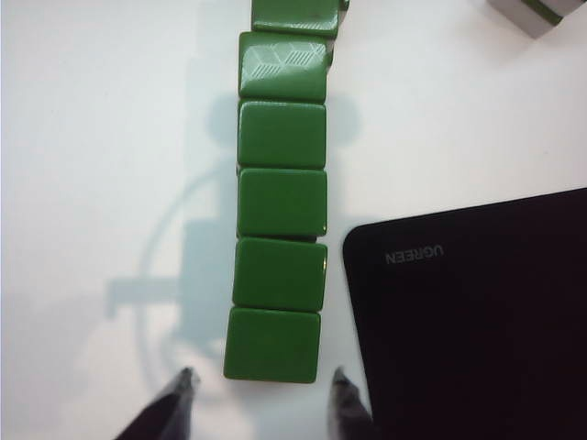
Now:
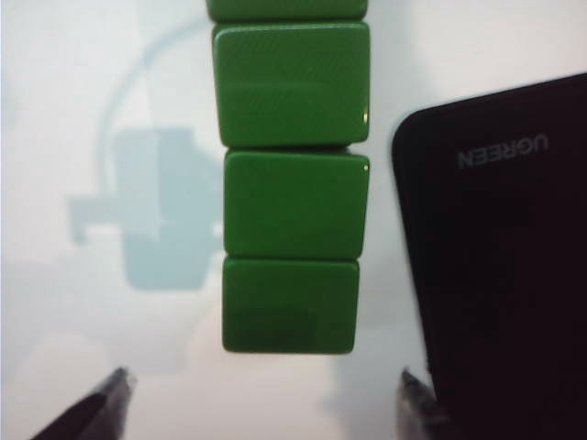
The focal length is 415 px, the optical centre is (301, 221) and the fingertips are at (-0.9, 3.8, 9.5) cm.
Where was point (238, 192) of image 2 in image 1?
[246, 263]
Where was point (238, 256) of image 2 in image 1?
[242, 305]
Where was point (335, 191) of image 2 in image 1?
[306, 264]
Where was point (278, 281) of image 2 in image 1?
[266, 325]
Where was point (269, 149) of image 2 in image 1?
[267, 237]
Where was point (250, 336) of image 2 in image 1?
[245, 366]
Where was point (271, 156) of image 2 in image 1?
[268, 241]
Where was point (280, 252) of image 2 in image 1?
[269, 304]
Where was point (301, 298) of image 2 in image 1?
[281, 338]
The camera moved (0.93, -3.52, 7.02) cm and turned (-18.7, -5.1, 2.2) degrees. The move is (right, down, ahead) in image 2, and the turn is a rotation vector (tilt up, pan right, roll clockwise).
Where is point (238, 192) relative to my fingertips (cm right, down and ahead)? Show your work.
Same point in image 1: (246, 263)
Lens distortion: small
Corrected for the turn = (246, 263) rotated by (18.7, 5.1, -2.2) degrees = (282, 127)
Parallax in y = 127 - 192 = -65 px
Pixels from centre = 127 - 221 = -94 px
Depth = (focal length * move down - pixels from centre * move ahead) / parallax = (415 * (-3.52) - (-94) * 7.02) / (-65) = (-1460.8 - (-659.88)) / (-65) = -800.92 / (-65) = 12.3 cm
Right of the camera = (x - centre x) * depth / focal length = (238 - 301) * 12.3 / 415 = -1.9 cm
Down from the camera = (y - centre y) * depth / focal length = (192 - 221) * 12.3 / 415 = -0.9 cm
Offset = (right, down, depth) - fingertips = (-1.9, -0.9, 12.3) - (-0.9, 3.8, 9.5) = (-1.0, -4.7, 2.8) cm
If I closed now, would that point be between the fingertips? no
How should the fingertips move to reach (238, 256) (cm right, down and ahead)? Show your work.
Same point in image 1: (242, 305)
Lens distortion: small
Corrected for the turn = (242, 305) rotated by (18.7, 5.1, -2.2) degrees = (281, 169)
Parallax in y = 169 - 256 = -87 px
Pixels from centre = 169 - 221 = -52 px
Depth = (focal length * move down - pixels from centre * move ahead) / parallax = (415 * (-3.52) - (-52) * 7.02) / (-87) = (-1460.8 - (-365.04)) / (-87) = -1095.76 / (-87) = 12.6 cm
Right of the camera = (x - centre x) * depth / focal length = (238 - 301) * 12.6 / 415 = -1.9 cm
Down from the camera = (y - centre y) * depth / focal length = (256 - 221) * 12.6 / 415 = 1.1 cm
Offset = (right, down, depth) - fingertips = (-1.9, 1.1, 12.6) - (-0.9, 3.8, 9.5) = (-1.0, -2.7, 3.1) cm
If I closed now, would that point be between the fingertips? no
